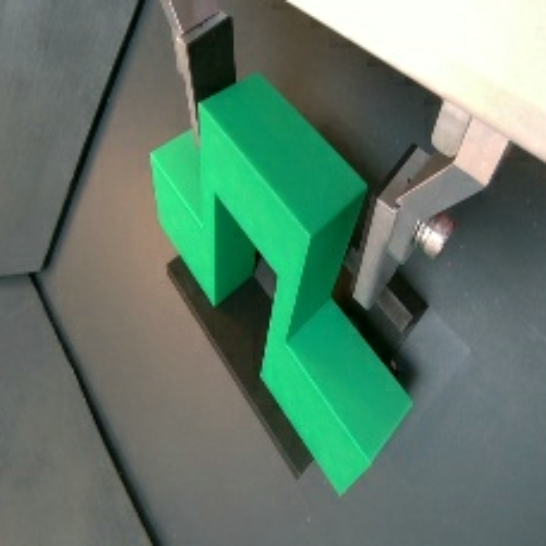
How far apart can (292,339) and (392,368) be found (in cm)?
6.6

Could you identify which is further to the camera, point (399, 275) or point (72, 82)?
point (72, 82)

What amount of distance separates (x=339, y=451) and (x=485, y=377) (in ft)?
0.249

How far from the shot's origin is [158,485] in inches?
11.15

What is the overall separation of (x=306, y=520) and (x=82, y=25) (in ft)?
1.024

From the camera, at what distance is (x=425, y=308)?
18.2cm

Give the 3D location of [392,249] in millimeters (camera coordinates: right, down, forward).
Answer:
(38, -6, 119)

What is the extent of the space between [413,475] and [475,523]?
30 mm

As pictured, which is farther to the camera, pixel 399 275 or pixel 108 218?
pixel 108 218

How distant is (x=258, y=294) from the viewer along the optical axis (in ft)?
0.741

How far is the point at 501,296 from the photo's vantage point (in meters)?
0.173

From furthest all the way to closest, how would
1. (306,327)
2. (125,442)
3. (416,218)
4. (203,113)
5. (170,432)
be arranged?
1. (125,442)
2. (170,432)
3. (306,327)
4. (203,113)
5. (416,218)

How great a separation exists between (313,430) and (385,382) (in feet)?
0.124

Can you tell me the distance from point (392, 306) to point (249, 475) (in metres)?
0.143

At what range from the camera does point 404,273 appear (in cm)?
19.5

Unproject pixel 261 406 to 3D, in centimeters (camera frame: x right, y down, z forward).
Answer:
(-0.6, 5.3, 19.5)

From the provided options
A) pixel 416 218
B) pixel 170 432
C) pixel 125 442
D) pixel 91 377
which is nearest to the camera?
pixel 416 218

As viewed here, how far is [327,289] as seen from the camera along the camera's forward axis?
165mm

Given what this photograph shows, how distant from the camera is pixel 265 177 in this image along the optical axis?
12.7cm

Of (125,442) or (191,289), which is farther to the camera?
(125,442)

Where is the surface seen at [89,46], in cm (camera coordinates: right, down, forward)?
(-14.5, -13.4, 28.9)

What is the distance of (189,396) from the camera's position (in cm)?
26.7

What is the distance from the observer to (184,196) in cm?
19.2
